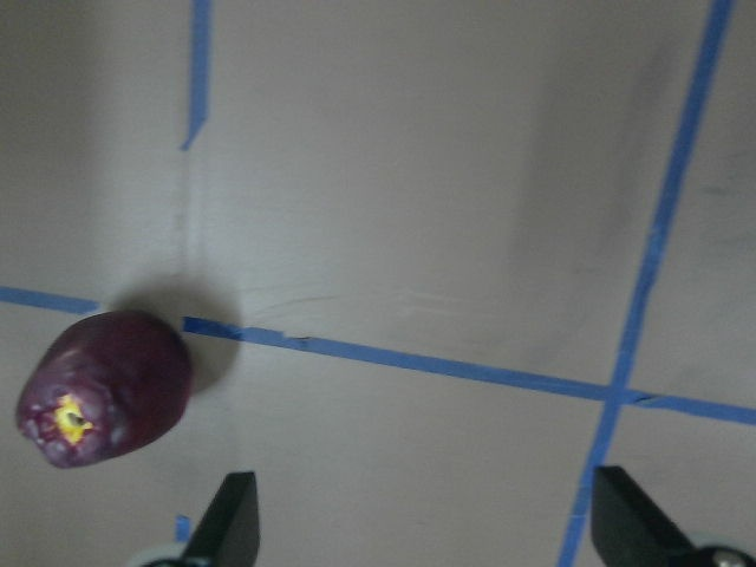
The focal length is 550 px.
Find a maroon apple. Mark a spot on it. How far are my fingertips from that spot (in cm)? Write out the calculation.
Where the fingertips would meet: pixel (420, 481), depth ≈ 16.0 cm
Maroon apple: pixel (109, 389), depth ≈ 26.2 cm
Forward = object depth − fingertip depth = 26.2 − 16.0 = 10.2 cm
Right of the fingertips ≈ -14.1 cm
Down from the fingertips ≈ -0.7 cm
Distance = √(forward² + right² + down²) = √(10.2² + (-14.1)² + (-0.7)²) = 17.4 cm
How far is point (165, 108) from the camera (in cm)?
28.1
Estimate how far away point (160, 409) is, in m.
0.280
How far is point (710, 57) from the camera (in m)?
0.253
